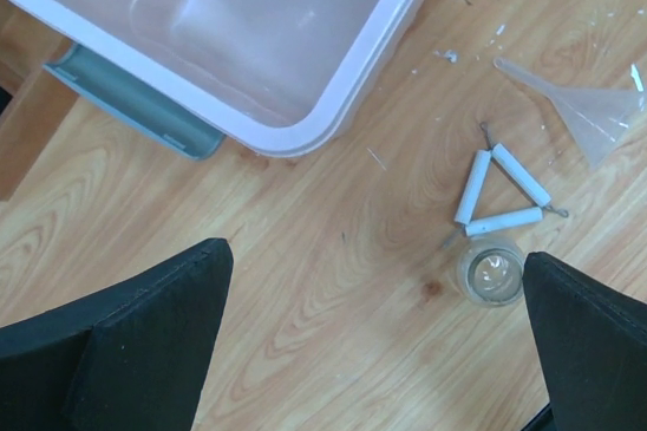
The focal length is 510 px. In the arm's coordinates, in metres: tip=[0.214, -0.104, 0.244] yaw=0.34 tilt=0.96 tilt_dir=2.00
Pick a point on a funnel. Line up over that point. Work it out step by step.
Funnel: at (595, 110)
Where the gripper would land: (419, 243)
Error right in the image ~ 0.126 m
Error up in the image ~ 0.098 m
Image right, in the arm's axes = (cos(yaw), sin(yaw)) = (cos(0.34), sin(0.34)) = (0.943, 0.333)
Image up, in the arm's axes = (-sin(yaw), cos(yaw)) = (-0.333, 0.943)
Move = error right * image right + error up * image up = 0.126 * (0.943, 0.333) + 0.098 * (-0.333, 0.943) = (0.086, 0.134) m
Target = tip + move = (0.214, -0.104) + (0.086, 0.134) = (0.300, 0.030) m
Distance to move = sqrt(0.086**2 + 0.134**2) = 0.159 m
Already lined up (within 0.02 m)? 0.159 >= 0.02, so no
